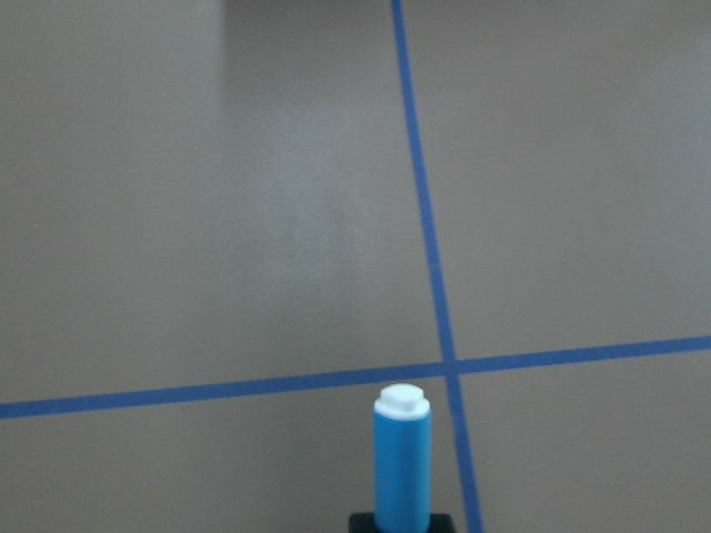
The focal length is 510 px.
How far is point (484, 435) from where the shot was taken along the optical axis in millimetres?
349

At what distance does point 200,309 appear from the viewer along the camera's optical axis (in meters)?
0.374

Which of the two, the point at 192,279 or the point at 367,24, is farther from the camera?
the point at 367,24

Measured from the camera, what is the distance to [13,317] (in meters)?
0.363

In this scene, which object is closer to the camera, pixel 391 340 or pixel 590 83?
pixel 391 340

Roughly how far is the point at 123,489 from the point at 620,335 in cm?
36.2

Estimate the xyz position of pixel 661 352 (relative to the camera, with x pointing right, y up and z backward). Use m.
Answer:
(0.228, -0.066, -0.381)

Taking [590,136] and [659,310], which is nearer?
[659,310]

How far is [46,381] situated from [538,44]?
0.514m

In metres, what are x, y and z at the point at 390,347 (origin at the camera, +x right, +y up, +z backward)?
(0.025, -0.060, -0.371)

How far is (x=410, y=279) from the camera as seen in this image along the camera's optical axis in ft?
1.292

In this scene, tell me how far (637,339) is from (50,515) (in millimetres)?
417

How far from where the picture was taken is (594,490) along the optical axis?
1.113 ft

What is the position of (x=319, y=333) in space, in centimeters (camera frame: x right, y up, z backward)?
(-2.6, -5.0, -37.2)

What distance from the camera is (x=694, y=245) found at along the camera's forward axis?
0.421 m

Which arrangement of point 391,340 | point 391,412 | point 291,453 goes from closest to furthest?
point 391,412, point 291,453, point 391,340

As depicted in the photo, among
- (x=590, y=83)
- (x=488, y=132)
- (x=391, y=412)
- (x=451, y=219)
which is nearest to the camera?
(x=391, y=412)

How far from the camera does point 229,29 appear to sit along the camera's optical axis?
1.601 feet

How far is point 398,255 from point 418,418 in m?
0.232

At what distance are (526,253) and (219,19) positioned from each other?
361 mm

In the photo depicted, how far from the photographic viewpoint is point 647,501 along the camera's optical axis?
33.8cm

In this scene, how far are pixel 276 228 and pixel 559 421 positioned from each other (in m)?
0.251

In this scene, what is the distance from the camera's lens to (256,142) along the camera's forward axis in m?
0.437
